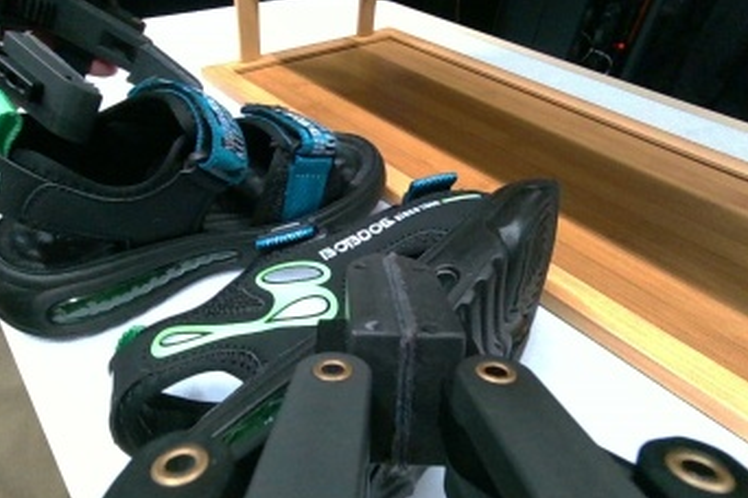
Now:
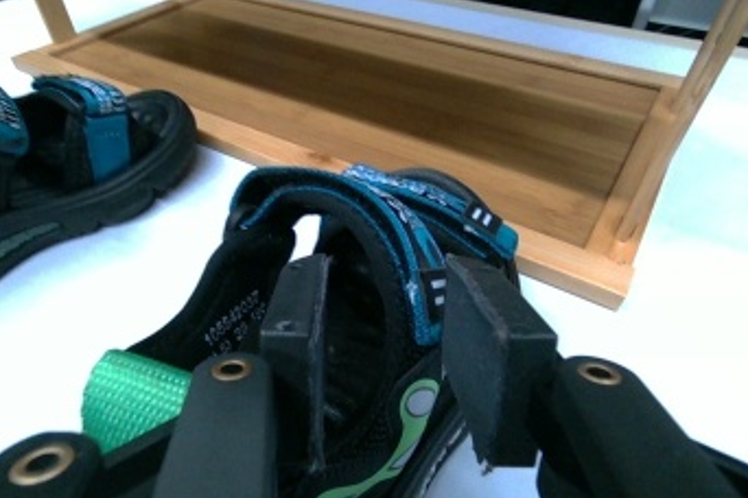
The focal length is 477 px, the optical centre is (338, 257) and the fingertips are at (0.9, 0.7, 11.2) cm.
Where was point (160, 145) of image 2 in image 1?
[351, 193]
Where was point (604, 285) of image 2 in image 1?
out of view
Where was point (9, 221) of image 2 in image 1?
[199, 243]
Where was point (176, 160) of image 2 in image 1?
[360, 211]
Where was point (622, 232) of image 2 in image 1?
out of view
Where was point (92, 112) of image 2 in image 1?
[305, 152]
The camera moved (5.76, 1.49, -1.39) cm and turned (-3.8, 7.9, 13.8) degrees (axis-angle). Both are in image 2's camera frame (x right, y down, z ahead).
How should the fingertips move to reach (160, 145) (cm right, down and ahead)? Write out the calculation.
Same point in image 1: (351, 193)
Lens distortion: small
With the camera's turn undone = (351, 193) rotated by (3.8, -7.9, -13.8) degrees = (266, 167)
Shift in x = 266 - 160 = 106 px
Pixels from centre = 266 - 338 = -72 px
Depth = (focal length × move right - pixels from centre × move ahead) / shift = (477 × 5.76 - (-72) × (-1.39)) / 106 = (2747.52 - 100.08) / 106 = 2647.44 / 106 = 25.0 cm
Right of the camera = (x - centre x) × depth / focal length = (160 - 338) × 25.0 / 477 = -9.3 cm
Down from the camera = (y - centre y) × depth / focal length = (145 - 257) × 25.0 / 477 = -5.9 cm
Offset = (right, down, depth) - fingertips = (-9.3, -5.9, 25.0) - (0.9, 0.7, 11.2) = (-10.2, -6.6, 13.8) cm
If I closed now, would that point be between the fingertips? no
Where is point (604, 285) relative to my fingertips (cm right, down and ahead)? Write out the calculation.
Same point in image 1: out of view, so can't triangulate
Depth ≈ 19.6 cm
Right of the camera = (x - centre x) × depth / focal length = (604 - 338) × 19.6 / 477 = 10.9 cm
Down from the camera = (y - centre y) × depth / focal length = (285 - 257) × 19.6 / 477 = 1.2 cm
Offset = (right, down, depth) - fingertips = (10.9, 1.2, 19.6) - (0.9, 0.7, 11.2) = (10.0, 0.5, 8.4) cm
If I closed now, would that point be between the fingertips? no
